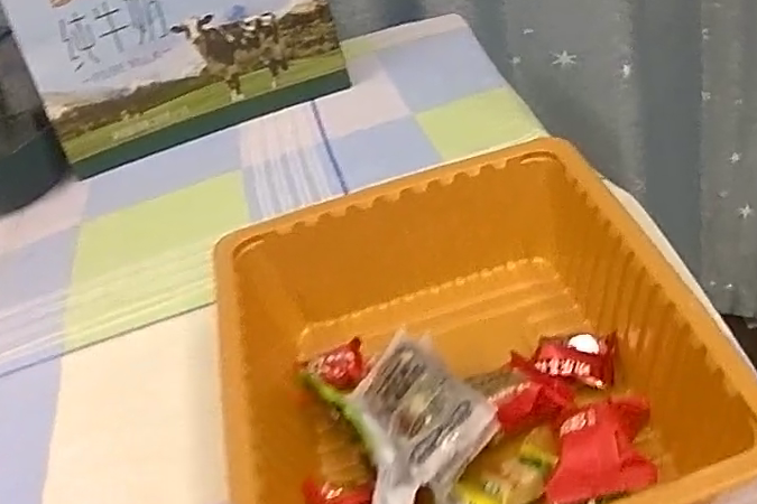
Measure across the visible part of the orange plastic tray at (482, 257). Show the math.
Physical size ≈ 21.4 cm
Edges: (228, 454), (708, 309)
Size in pixels = √((708 - 228)² + (454 - 309)²) = 501 px
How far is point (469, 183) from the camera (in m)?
0.478
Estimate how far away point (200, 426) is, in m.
0.459
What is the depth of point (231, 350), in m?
0.397
